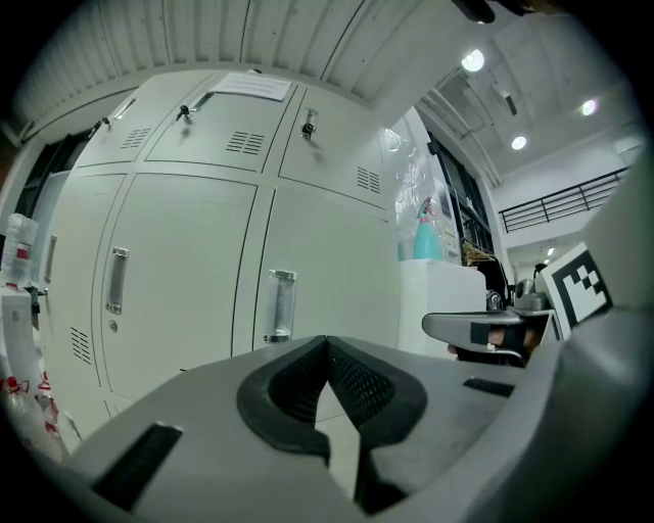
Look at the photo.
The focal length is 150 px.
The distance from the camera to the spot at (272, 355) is 7.6 centimeters.
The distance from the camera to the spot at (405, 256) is 45.1 centimeters.
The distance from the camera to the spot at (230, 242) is 21.5 centimeters.
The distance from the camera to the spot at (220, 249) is 20.7 centimeters.
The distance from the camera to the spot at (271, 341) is 21.6 centimeters.
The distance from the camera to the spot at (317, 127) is 31.8 centimeters.
